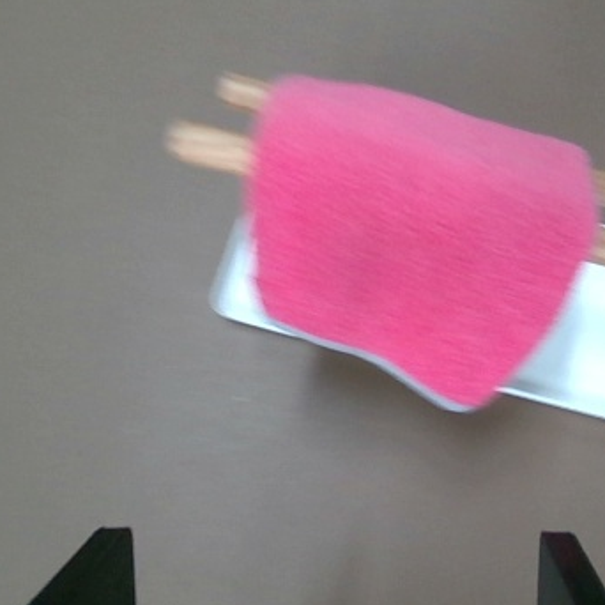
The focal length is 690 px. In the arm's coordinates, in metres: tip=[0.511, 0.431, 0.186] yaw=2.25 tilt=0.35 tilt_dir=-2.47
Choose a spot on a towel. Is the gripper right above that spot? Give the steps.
Towel: at (413, 232)
Where the gripper would land: (363, 504)
Gap right in the picture ≈ 0.022 m
Gap up in the picture ≈ 0.095 m
Picture right, in the arm's axes = (cos(yaw), sin(yaw)) = (cos(2.25), sin(2.25)) = (-0.628, 0.778)
Picture up, in the arm's axes = (-sin(yaw), cos(yaw)) = (-0.778, -0.628)
Move = gap right × picture right + gap up × picture up = 0.022 × (-0.628, 0.778) + 0.095 × (-0.778, -0.628) = (-0.088, -0.043) m
Target = tip + move = (0.511, 0.431) + (-0.088, -0.043) = (0.423, 0.388) m
Distance to move = √((-0.088)² + (-0.043)²) = 0.098 m
Lined up (within 0.02 m)? 0.098 ≥ 0.02, so no
